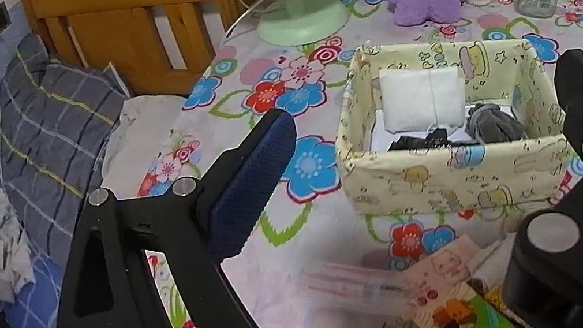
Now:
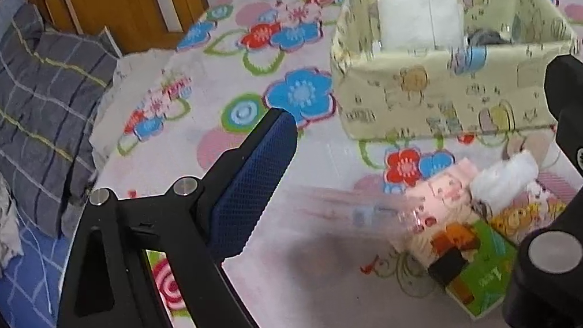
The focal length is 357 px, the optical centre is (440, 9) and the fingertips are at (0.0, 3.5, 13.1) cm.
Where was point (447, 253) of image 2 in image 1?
[447, 326]
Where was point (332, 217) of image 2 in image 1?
[343, 293]
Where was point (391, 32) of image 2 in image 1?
[393, 109]
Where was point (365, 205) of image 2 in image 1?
[373, 283]
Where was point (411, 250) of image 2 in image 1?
[415, 322]
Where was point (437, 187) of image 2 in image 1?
[439, 263]
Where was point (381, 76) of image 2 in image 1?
[384, 172]
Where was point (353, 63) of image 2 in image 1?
[358, 163]
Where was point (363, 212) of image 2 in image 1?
[372, 290]
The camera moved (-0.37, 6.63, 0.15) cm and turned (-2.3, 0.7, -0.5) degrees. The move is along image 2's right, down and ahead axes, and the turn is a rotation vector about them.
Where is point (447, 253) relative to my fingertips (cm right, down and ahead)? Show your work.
Match in image 1: (447, 326)
Lens distortion: too large to triangulate
Estimated depth ≈ 18.9 cm
Right of the camera ≈ 0.4 cm
Down from the camera ≈ 15.6 cm
Offset = (right, down, depth) - fingertips = (0.4, 15.6, 18.9) - (0.0, 3.5, 13.1) = (0.4, 12.1, 5.8) cm
Between the fingers? no
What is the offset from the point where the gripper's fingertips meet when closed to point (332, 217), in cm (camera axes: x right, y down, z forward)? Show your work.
Match in image 1: (343, 293)
Lens distortion: too large to triangulate
Estimated depth ≈ 21.0 cm
Right of the camera ≈ -7.6 cm
Down from the camera ≈ 14.5 cm
Offset = (right, down, depth) - fingertips = (-7.6, 14.5, 21.0) - (0.0, 3.5, 13.1) = (-7.6, 11.0, 7.9) cm
Between the fingers? no
